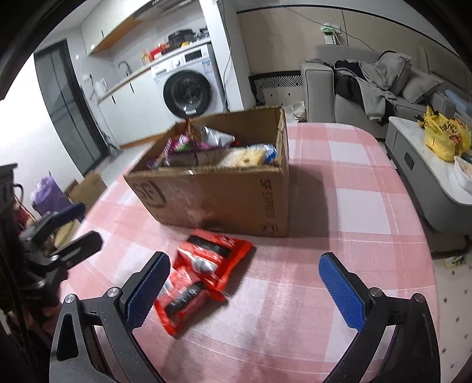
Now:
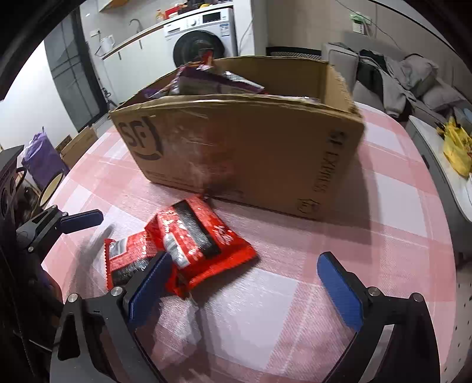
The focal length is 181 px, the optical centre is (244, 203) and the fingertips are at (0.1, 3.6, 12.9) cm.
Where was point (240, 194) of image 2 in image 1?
[222, 226]
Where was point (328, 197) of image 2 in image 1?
[279, 219]
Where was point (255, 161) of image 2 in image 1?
[224, 204]
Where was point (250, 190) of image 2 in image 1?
[228, 222]
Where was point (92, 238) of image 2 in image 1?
[118, 269]
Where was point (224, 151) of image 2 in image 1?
[205, 200]
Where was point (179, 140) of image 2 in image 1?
[176, 195]
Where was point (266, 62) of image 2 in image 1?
[233, 116]
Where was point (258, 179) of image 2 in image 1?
[230, 215]
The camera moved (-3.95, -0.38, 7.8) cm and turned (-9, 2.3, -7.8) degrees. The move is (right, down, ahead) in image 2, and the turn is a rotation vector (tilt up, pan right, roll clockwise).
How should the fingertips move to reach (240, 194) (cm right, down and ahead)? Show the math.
Same point in image 1: (222, 226)
Lens distortion: small
Without the rotation = (222, 226) rotated by (9, -2.3, 7.8) degrees = (214, 194)
Shift in x = 214 - 240 = -26 px
Pixels from centre = 214 - 244 = -30 px
Depth = (focal length * move right - pixels from centre * move ahead) / shift = (181 * (-3.95) - (-30) * 7.8) / (-26) = (-714.95 - (-234)) / (-26) = -480.95 / (-26) = 18.5 cm
Right of the camera = (x - centre x) * depth / focal length = (240 - 244) * 18.5 / 181 = -0.4 cm
Down from the camera = (y - centre y) * depth / focal length = (194 - 203) * 18.5 / 181 = -0.9 cm
From the fingertips = (right, down, depth) - fingertips = (-0.4, -0.9, 18.5) - (0.1, 3.6, 12.9) = (-0.5, -4.5, 5.6) cm
Between the fingers? no
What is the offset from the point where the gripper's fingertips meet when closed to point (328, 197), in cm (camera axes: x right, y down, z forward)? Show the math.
Same point in image 1: (279, 219)
Lens distortion: too large to triangulate
Depth by eye: about 14.7 cm
Right of the camera: about 7.3 cm
Down from the camera: about -0.5 cm
From the fingertips = (right, down, depth) - fingertips = (7.3, -0.5, 14.7) - (0.1, 3.6, 12.9) = (7.2, -4.1, 1.8) cm
Between the fingers? no
